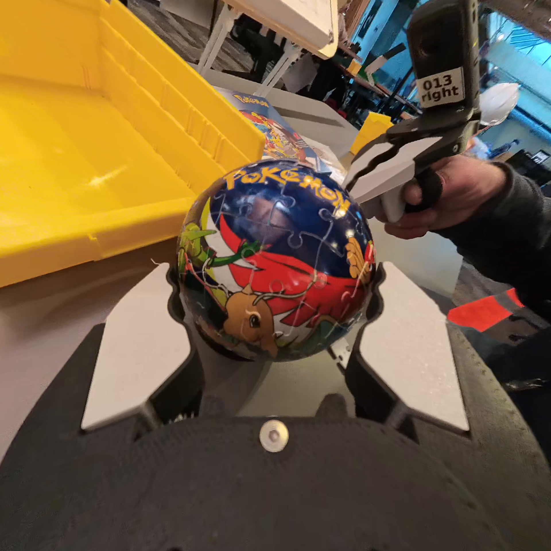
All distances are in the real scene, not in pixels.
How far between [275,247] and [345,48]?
10.620 feet

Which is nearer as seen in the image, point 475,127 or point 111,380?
point 111,380

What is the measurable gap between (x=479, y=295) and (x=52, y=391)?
311.2 centimetres

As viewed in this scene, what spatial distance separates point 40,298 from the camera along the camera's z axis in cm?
15.2

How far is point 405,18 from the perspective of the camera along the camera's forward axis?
15.108 ft

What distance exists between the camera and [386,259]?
391mm

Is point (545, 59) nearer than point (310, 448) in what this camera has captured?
No

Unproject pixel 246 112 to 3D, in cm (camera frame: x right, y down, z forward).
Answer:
(-4.4, -24.5, 34.8)

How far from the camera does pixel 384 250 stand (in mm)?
403

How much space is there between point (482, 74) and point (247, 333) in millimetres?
7285

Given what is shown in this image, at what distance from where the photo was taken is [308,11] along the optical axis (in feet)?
1.144

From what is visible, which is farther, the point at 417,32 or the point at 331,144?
the point at 331,144

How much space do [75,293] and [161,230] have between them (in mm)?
72

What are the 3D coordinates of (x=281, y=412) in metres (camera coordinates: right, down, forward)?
(0.005, 0.103, 0.173)

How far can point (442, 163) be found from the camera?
0.228 meters

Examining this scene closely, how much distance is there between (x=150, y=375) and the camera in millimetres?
65

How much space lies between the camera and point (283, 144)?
35.1cm

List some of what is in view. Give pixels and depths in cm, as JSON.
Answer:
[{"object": "grey desk", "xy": [44, 328], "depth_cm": 14.4}, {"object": "puzzle ball", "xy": [275, 259], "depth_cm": 9.6}, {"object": "yellow bin", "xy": [89, 134], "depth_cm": 25.3}]
